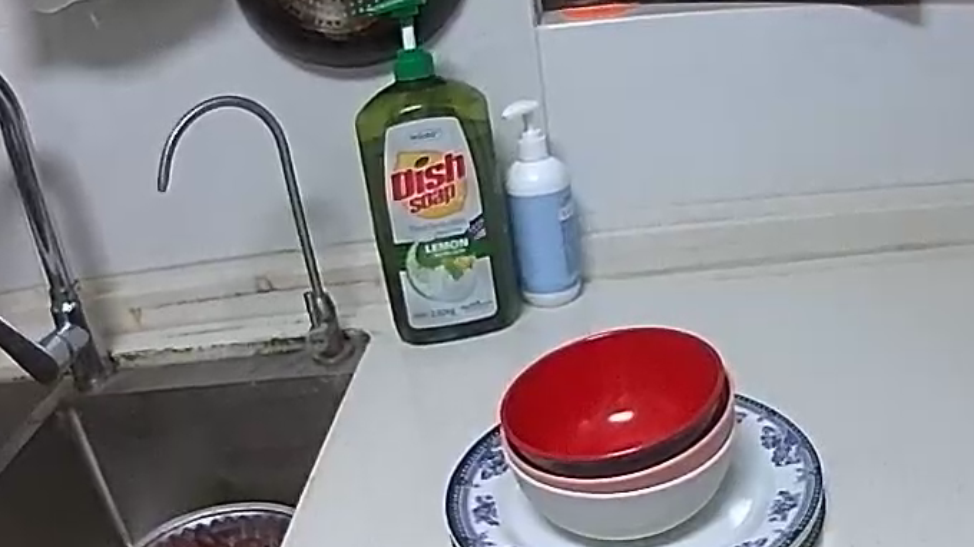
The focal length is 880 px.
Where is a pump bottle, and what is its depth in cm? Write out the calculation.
Pixel: (543, 216)
Edges: (528, 102), (555, 305)
Size in the image = sqrt((555 - 528)**2 + (305 - 102)**2) = 205 px
True size ~ 16.8 cm
Depth = focal length * true size / size in the image = 880 * 16.8 / 205 = 72.1 cm
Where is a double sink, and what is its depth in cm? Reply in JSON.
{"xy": [6, 474], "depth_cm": 59.5}
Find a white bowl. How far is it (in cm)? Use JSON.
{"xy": [628, 510], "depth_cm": 39.7}
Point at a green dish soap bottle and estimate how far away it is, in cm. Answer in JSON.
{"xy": [436, 216], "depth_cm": 64.5}
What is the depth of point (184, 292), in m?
0.777
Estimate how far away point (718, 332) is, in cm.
66.0
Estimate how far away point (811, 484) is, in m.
0.441
